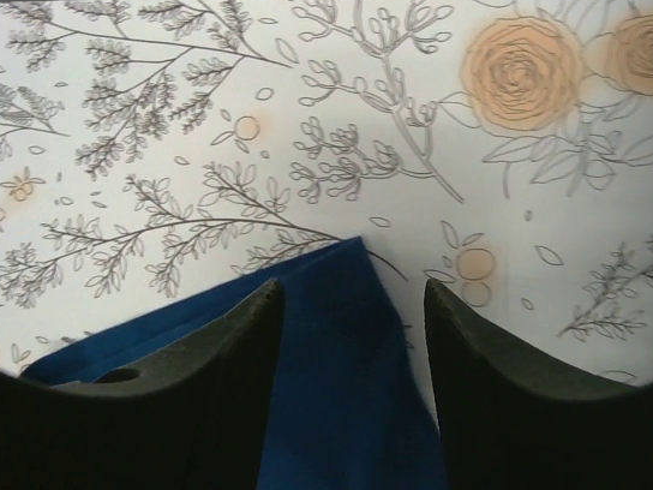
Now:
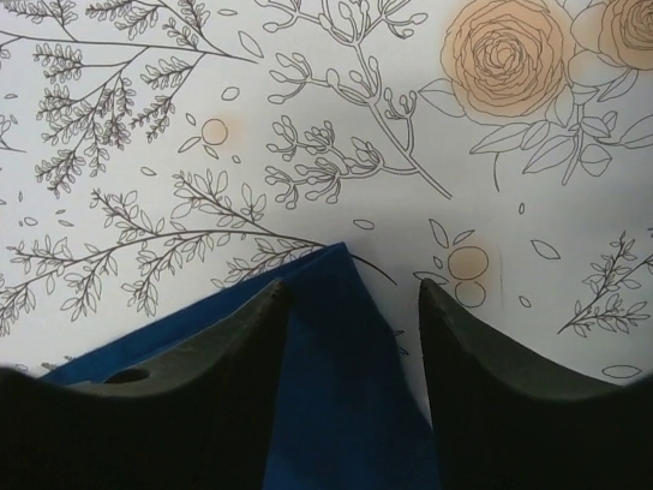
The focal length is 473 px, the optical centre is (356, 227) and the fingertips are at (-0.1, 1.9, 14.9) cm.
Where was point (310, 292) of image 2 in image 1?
[325, 282]
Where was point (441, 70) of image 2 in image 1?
[460, 84]
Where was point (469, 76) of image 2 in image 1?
[486, 91]
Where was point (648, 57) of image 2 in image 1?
[651, 83]
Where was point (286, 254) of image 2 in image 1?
[304, 245]
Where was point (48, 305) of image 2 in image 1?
[74, 281]
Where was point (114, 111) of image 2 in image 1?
[155, 103]
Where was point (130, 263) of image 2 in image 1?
[156, 246]
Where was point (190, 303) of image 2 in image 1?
[209, 287]
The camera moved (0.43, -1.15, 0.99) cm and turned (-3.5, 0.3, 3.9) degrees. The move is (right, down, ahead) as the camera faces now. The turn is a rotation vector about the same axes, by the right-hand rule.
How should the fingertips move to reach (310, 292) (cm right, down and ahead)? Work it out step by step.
Match in image 1: (325, 282)
Lens distortion: small
Without the rotation = (325, 282) rotated by (3.5, -0.3, -3.9) degrees = (325, 255)
Disparity in y = 255 − 292 = -37 px
Pixels from centre = 255 − 227 = 28 px
Depth = (focal length × move down − pixels from centre × move ahead) ÷ disparity = (473 × (-1.15) − 28 × 0.99) ÷ (-37) = (-543.95 − 27.72) ÷ (-37) = -571.67 ÷ (-37) = 15.5 cm
Right of the camera = (x − centre x) × depth ÷ focal length = (310 − 356) × 15.5 ÷ 473 = -1.5 cm
Down from the camera = (y − centre y) × depth ÷ focal length = (292 − 227) × 15.5 ÷ 473 = 2.1 cm
From the fingertips = (right, down, depth) − fingertips = (-1.5, 2.1, 15.5) − (-0.1, 1.9, 14.9) = (-1.4, 0.2, 0.6) cm
Between the fingers? yes
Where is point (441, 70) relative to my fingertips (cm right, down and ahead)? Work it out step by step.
Match in image 1: (460, 84)
Lens distortion: small
Without the rotation = (460, 84) rotated by (3.5, -0.3, -3.9) degrees = (448, 45)
Disparity in y = 45 − 70 = -25 px
Pixels from centre = 45 − 227 = -182 px
Depth = (focal length × move down − pixels from centre × move ahead) ÷ disparity = (473 × (-1.15) − (-182) × 0.99) ÷ (-25) = (-543.95 − (-180.18)) ÷ (-25) = -363.77 ÷ (-25) = 14.6 cm
Right of the camera = (x − centre x) × depth ÷ focal length = (441 − 356) × 14.6 ÷ 473 = 2.6 cm
Down from the camera = (y − centre y) × depth ÷ focal length = (70 − 227) × 14.6 ÷ 473 = -4.8 cm
From the fingertips = (right, down, depth) − fingertips = (2.6, -4.8, 14.6) − (-0.1, 1.9, 14.9) = (2.7, -6.7, -0.3) cm
Between the fingers? no
